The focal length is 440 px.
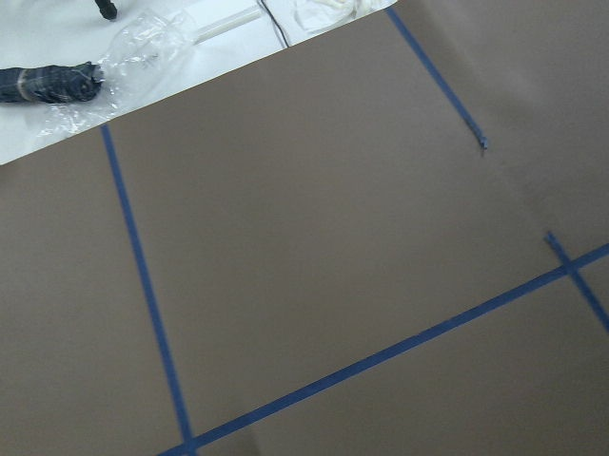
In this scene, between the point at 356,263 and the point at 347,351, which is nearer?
the point at 347,351

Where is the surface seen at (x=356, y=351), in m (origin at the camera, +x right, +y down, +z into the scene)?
(0.050, 0.118, 0.428)

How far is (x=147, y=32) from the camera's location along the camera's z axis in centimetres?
71.0

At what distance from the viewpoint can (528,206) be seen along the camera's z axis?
0.467 meters

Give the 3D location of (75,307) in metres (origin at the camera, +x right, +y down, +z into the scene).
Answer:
(-0.244, 0.082, 0.471)

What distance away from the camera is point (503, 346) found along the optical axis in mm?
418

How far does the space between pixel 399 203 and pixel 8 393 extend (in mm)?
447

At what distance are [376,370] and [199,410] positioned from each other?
0.566ft

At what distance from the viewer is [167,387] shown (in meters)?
0.432

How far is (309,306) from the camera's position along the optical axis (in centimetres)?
44.9

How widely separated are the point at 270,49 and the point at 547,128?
1.405 feet

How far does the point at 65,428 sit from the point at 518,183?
0.524 m

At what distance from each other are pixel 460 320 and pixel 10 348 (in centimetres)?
46.0

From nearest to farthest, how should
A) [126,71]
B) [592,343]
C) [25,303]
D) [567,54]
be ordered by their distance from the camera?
1. [592,343]
2. [25,303]
3. [567,54]
4. [126,71]

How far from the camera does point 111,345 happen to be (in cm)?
45.2

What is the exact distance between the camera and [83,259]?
1.610 feet

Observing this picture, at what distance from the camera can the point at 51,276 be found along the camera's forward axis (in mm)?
486

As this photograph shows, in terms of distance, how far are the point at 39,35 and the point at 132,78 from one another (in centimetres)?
23.7

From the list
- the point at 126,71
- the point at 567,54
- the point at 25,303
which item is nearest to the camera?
the point at 25,303

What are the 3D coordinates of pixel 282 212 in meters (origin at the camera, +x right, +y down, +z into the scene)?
(-0.025, -0.020, 0.490)

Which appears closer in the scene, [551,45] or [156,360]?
[156,360]

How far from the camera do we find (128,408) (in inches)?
16.81

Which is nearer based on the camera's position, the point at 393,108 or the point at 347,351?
the point at 347,351
